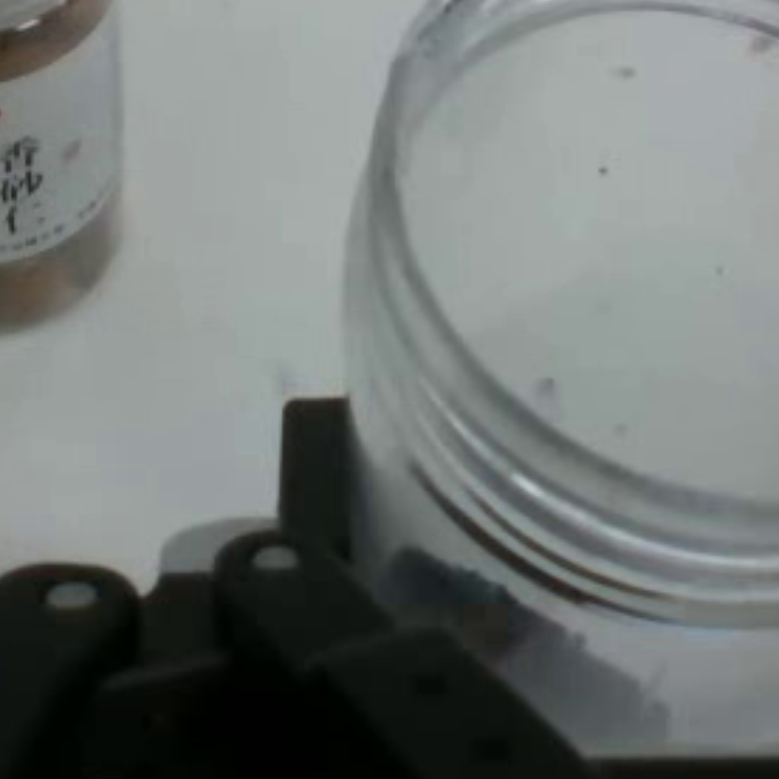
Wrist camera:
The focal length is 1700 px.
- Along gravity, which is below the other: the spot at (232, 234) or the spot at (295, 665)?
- The spot at (232, 234)
